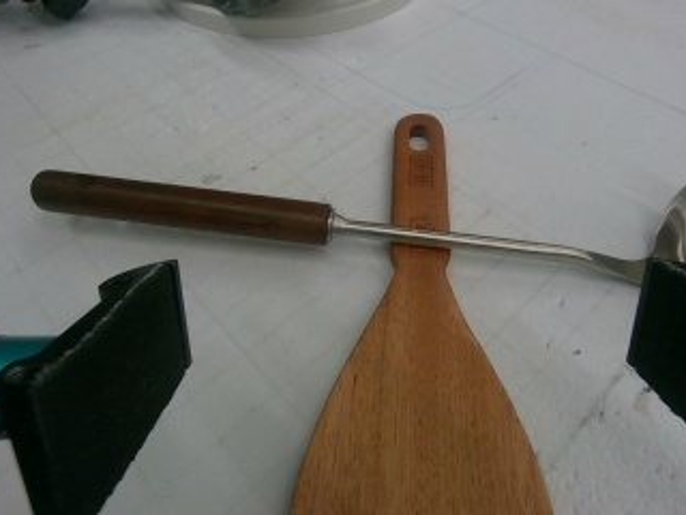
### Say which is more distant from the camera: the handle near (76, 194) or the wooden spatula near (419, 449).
That would be the handle.

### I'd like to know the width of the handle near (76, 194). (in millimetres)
16 mm

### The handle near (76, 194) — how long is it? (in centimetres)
Probably 12.6 cm.

